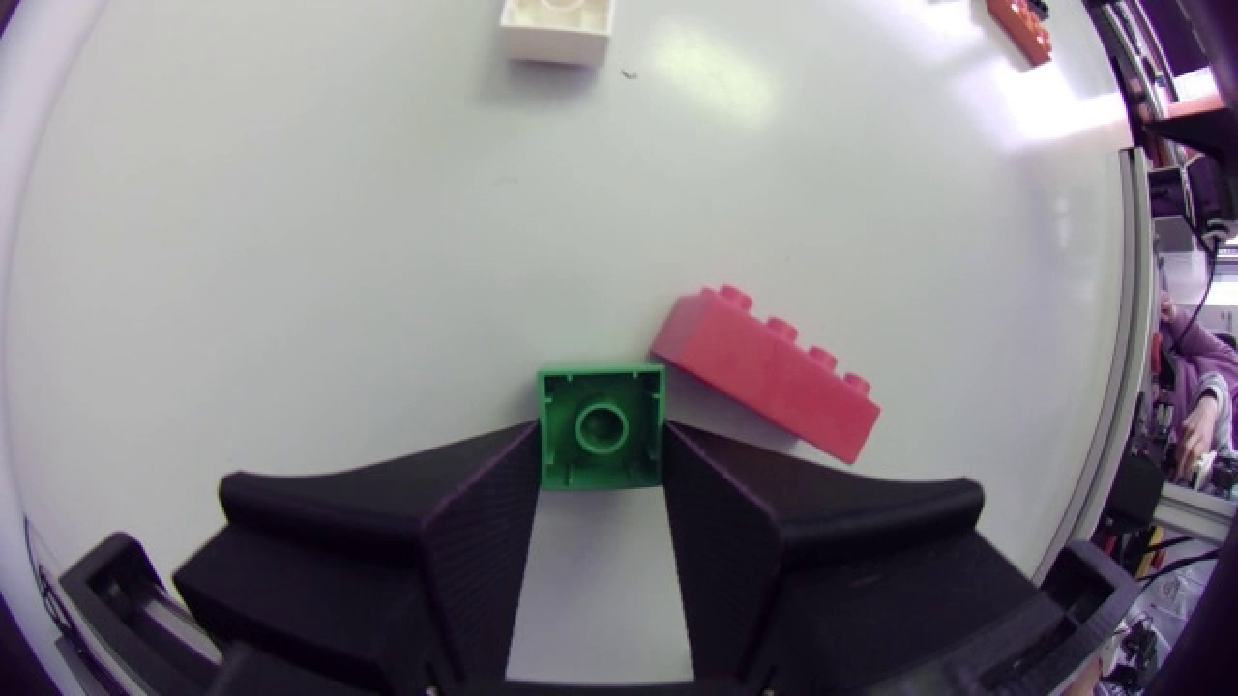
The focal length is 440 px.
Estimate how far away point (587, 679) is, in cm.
13.2
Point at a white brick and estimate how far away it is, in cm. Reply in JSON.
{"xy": [556, 24], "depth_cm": 10.3}
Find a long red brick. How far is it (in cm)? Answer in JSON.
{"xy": [763, 372], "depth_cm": 10.2}
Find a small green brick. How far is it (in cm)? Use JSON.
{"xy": [602, 420], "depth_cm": 10.5}
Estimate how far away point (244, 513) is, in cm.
4.0
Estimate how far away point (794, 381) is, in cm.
10.3
